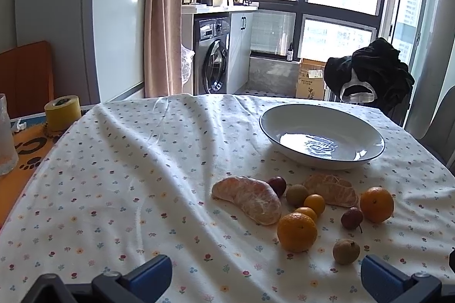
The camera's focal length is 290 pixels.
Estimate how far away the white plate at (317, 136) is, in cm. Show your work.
True size ≈ 20.1 cm
Opposite edges: (259, 121), (381, 152)
Size in the image = √((381 - 259)² + (152 - 121)²) = 126 px
Depth = focal length · true size / size in the image = 290 · 20.1 / 126 = 46.3 cm
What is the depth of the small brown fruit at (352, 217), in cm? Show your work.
True size ≈ 2.7 cm
Opposite edges: (343, 227), (360, 210)
Size in the image = √((360 - 343)² + (227 - 210)²) = 24 px
Depth = focal length · true size / size in the image = 290 · 2.7 / 24 = 32.6 cm
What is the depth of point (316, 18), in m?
2.499
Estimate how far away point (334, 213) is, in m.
0.350
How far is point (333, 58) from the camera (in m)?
1.306
